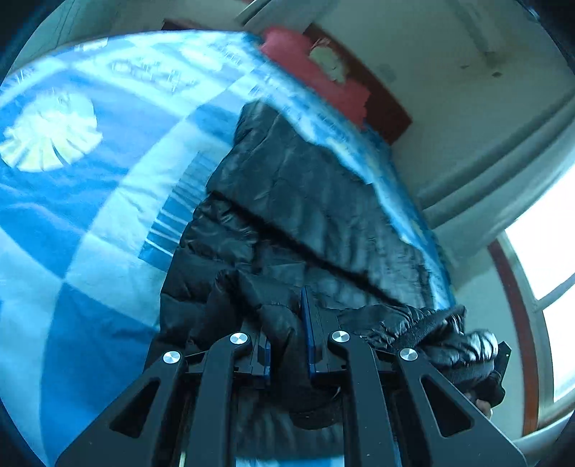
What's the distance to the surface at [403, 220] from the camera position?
72.6 centimeters.

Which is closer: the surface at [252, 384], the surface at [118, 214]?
The surface at [252, 384].

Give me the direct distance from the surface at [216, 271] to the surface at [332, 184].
21.4 centimeters.

